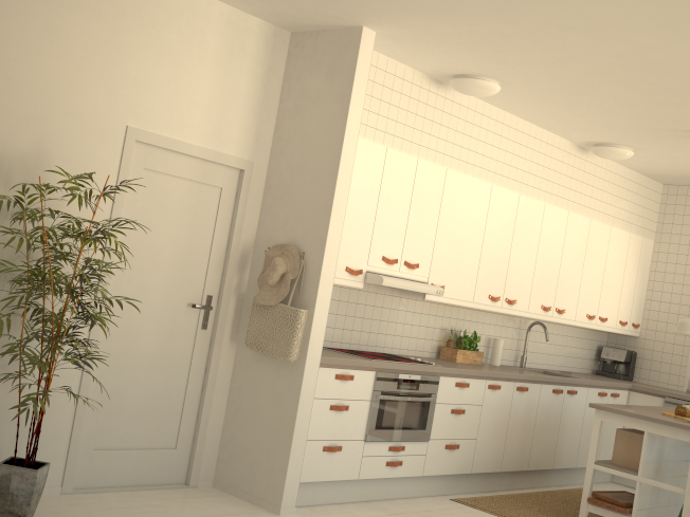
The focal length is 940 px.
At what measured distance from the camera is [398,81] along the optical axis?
6.25 meters

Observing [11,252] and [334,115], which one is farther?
[334,115]

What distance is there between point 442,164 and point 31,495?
3.65 m

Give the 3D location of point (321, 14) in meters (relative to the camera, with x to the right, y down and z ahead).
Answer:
(-0.14, -1.42, 5.42)

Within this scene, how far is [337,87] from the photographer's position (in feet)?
18.4

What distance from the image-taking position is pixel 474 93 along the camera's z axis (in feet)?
20.9

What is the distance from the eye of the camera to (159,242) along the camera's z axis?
5385mm

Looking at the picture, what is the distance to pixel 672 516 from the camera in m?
6.73

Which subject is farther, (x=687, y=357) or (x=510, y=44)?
(x=687, y=357)

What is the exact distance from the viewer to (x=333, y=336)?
21.4 ft

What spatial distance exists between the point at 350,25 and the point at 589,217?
3672 millimetres

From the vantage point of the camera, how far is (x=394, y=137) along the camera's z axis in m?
6.28

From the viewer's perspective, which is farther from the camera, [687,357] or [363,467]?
[687,357]

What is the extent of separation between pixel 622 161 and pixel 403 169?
300 cm

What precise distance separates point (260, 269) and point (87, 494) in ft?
5.47

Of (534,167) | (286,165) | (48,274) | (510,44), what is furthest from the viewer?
(534,167)

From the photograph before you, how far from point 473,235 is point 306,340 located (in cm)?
209

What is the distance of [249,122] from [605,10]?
2.22m

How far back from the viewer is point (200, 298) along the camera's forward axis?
223 inches

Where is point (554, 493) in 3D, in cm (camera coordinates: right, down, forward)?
(168, 189, 766)

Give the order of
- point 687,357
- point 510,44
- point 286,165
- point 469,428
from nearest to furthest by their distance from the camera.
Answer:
point 510,44 < point 286,165 < point 469,428 < point 687,357

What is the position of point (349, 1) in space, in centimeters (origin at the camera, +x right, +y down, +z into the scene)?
(3, -140, 509)

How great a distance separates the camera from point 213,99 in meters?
5.52
